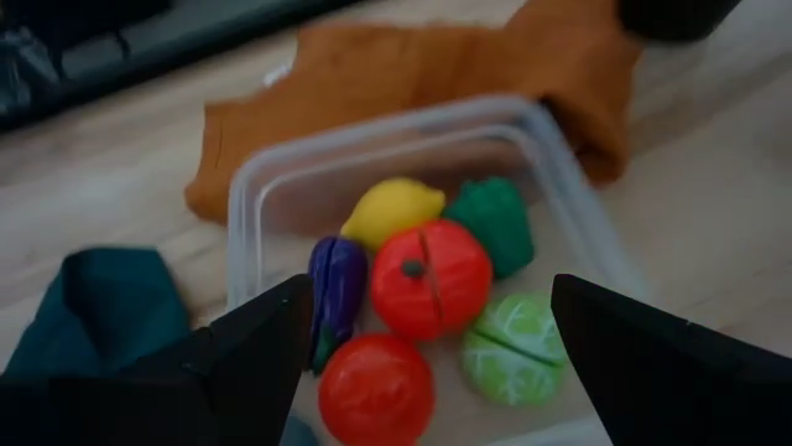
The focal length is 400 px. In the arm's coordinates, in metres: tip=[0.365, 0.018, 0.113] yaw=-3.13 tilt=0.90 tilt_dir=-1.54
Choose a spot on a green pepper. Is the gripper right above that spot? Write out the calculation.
Green pepper: pixel (488, 206)
Going straight down, the gripper lands at: (426, 366)
Gap right in the image ≈ 0.036 m
Gap up in the image ≈ 0.079 m
Image right, in the arm's axes = (cos(yaw), sin(yaw)) = (cos(-3.13), sin(-3.13)) = (-1.000, -0.012)
Image up, in the arm's axes = (-sin(yaw), cos(yaw)) = (0.012, -1.000)
Move = gap right · image right + gap up · image up = 0.036 · (-1.000, -0.012) + 0.079 · (0.012, -1.000) = (-0.035, -0.079) m
Target = tip + move = (0.365, 0.018) + (-0.035, -0.079) = (0.330, -0.061) m
Length of the move = √((-0.035)² + (-0.079)²) = 0.086 m
Lined up (within 0.02 m)? 0.086 ≥ 0.02, so no
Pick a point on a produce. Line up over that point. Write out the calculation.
Produce: pixel (433, 268)
Going straight down, the gripper lands at: (426, 366)
Gap right in the image ≈ 0.004 m
Gap up in the image ≈ 0.038 m
Image right, in the arm's axes = (cos(yaw), sin(yaw)) = (cos(-3.13), sin(-3.13)) = (-1.000, -0.012)
Image up, in the arm's axes = (-sin(yaw), cos(yaw)) = (0.012, -1.000)
Move = gap right · image right + gap up · image up = 0.004 · (-1.000, -0.012) + 0.038 · (0.012, -1.000) = (-0.004, -0.038) m
Target = tip + move = (0.365, 0.018) + (-0.004, -0.038) = (0.361, -0.020) m
Length of the move = √((-0.004)² + (-0.038)²) = 0.038 m
Lined up to begin with (within 0.02 m)? 0.038 ≥ 0.02, so no
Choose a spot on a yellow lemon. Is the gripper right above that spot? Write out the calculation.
Yellow lemon: pixel (400, 203)
Going straight down, the gripper lands at: (426, 366)
Gap right in the image ≈ -0.011 m
Gap up in the image ≈ 0.085 m
Image right, in the arm's axes = (cos(yaw), sin(yaw)) = (cos(-3.13), sin(-3.13)) = (-1.000, -0.012)
Image up, in the arm's axes = (-sin(yaw), cos(yaw)) = (0.012, -1.000)
Move = gap right · image right + gap up · image up = -0.011 · (-1.000, -0.012) + 0.085 · (0.012, -1.000) = (0.012, -0.085) m
Target = tip + move = (0.365, 0.018) + (0.012, -0.085) = (0.377, -0.067) m
Length of the move = √(0.012² + (-0.085)²) = 0.086 m
Lined up (within 0.02 m)? 0.086 ≥ 0.02, so no
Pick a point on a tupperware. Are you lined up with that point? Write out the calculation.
Tupperware: pixel (490, 136)
Going straight down, the gripper lands at: (426, 366)
Gap right in the image ≈ 0.040 m
Gap up in the image ≈ 0.121 m
Image right, in the arm's axes = (cos(yaw), sin(yaw)) = (cos(-3.13), sin(-3.13)) = (-1.000, -0.012)
Image up, in the arm's axes = (-sin(yaw), cos(yaw)) = (0.012, -1.000)
Move = gap right · image right + gap up · image up = 0.040 · (-1.000, -0.012) + 0.121 · (0.012, -1.000) = (-0.039, -0.121) m
Target = tip + move = (0.365, 0.018) + (-0.039, -0.121) = (0.326, -0.103) m
Length of the move = √((-0.039)² + (-0.121)²) = 0.127 m
Lined up (within 0.02 m)? 0.127 ≥ 0.02, so no
